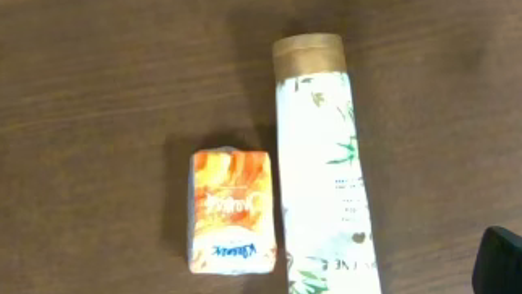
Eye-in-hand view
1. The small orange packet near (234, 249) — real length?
Roughly 7.7 centimetres
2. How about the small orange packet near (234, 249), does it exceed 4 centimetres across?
Yes
